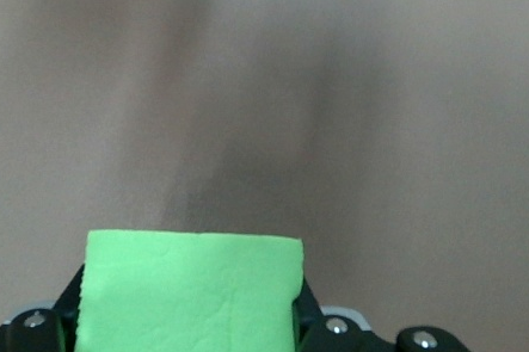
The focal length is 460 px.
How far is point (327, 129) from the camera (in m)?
0.257
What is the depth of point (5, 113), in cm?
26.2
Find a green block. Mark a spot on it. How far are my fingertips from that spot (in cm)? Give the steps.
Where the fingertips would meet: at (193, 293), depth: about 16.4 cm
Green block: at (185, 319), depth: about 11.9 cm
Ahead = object depth - fingertip depth = 11.9 - 16.4 = -4.5 cm
Right of the fingertips: about 0.1 cm
Down from the fingertips: about -1.0 cm
Straight-line distance = sqrt(ahead^2 + right^2 + down^2) = sqrt((-4.5)^2 + 0.1^2 + (-1.0)^2) = 4.6 cm
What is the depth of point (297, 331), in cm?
11.9
